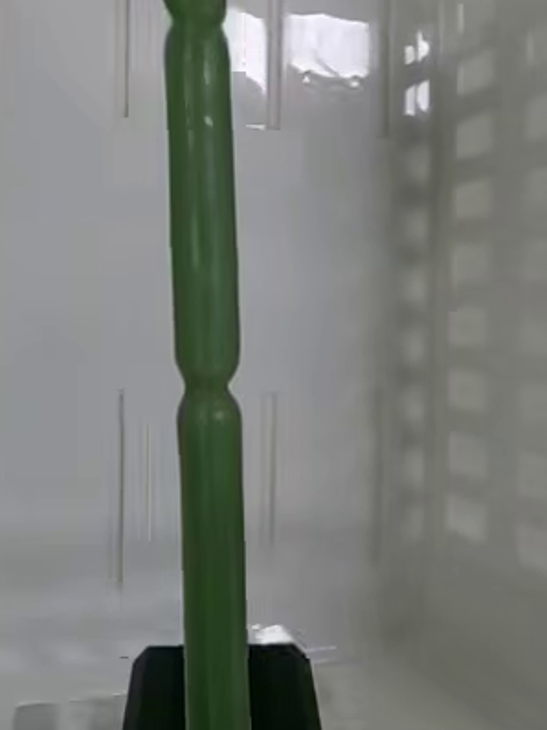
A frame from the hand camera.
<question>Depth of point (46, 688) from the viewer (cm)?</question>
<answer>approximately 27.2 cm</answer>
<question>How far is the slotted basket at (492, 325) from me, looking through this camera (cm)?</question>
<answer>approximately 29.0 cm</answer>
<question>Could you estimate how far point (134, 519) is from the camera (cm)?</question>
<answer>approximately 27.9 cm</answer>
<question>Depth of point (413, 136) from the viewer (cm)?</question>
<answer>approximately 30.3 cm</answer>
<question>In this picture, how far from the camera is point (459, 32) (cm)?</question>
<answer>approximately 29.3 cm</answer>
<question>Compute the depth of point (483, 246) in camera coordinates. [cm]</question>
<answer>approximately 29.2 cm</answer>
